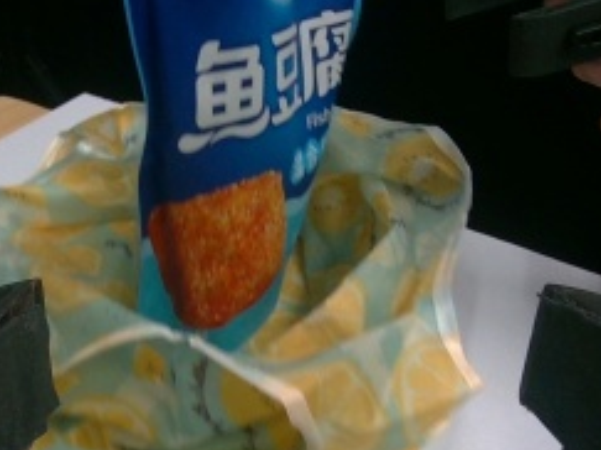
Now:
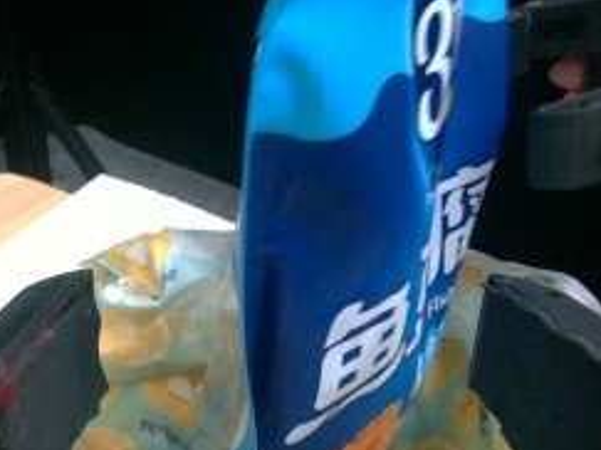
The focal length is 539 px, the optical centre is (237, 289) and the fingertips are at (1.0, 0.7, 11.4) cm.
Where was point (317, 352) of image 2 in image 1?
[191, 68]
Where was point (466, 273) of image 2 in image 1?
[352, 123]
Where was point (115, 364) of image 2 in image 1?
[87, 203]
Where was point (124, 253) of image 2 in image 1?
[97, 128]
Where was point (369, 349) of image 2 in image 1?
[233, 90]
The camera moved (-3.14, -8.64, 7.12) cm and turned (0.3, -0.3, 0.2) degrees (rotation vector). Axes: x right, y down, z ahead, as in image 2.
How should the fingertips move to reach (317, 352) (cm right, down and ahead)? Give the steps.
Match in image 1: (191, 68)
Lens distortion: small
With the camera's turn undone = (191, 68) rotated by (-0.3, 0.3, -0.2) degrees = (193, 72)
Parallax in y = 72 − 352 = -280 px
Pixels from centre = 72 − 289 = -217 px
Depth = (focal length × move down − pixels from centre × move ahead) ÷ parallax = (539 × (-8.64) − (-217) × 7.12) ÷ (-280) = (-4656.96 − (-1545.04)) ÷ (-280) = -3111.92 ÷ (-280) = 11.1 cm
Right of the camera = (x − centre x) × depth ÷ focal length = (317 − 237) × 11.1 ÷ 539 = 1.6 cm
Down from the camera = (y − centre y) × depth ÷ focal length = (352 − 289) × 11.1 ÷ 539 = 1.3 cm
From the fingertips = (right, down, depth) − fingertips = (1.6, 1.3, 11.1) − (1.0, 0.7, 11.4) = (0.6, 0.6, -0.3) cm
If I closed now, would that point be between the fingertips? yes
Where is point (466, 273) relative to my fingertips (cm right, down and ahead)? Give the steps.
Match in image 1: (352, 123)
Lens distortion: small
With the camera's turn undone = (352, 123) rotated by (-0.3, 0.3, -0.2) degrees = (354, 125)
Parallax in y = 125 − 273 = -148 px
Pixels from centre = 125 − 289 = -164 px
Depth = (focal length × move down − pixels from centre × move ahead) ÷ parallax = (539 × (-8.64) − (-164) × 7.12) ÷ (-148) = (-4656.96 − (-1167.68)) ÷ (-148) = -3489.28 ÷ (-148) = 23.6 cm
Right of the camera = (x − centre x) × depth ÷ focal length = (466 − 237) × 23.6 ÷ 539 = 10.0 cm
Down from the camera = (y − centre y) × depth ÷ focal length = (273 − 289) × 23.6 ÷ 539 = -0.7 cm
From the fingertips = (right, down, depth) − fingertips = (10.0, -0.7, 23.6) − (1.0, 0.7, 11.4) = (9.0, -1.4, 12.2) cm
If I closed now, would that point be between the fingertips? no
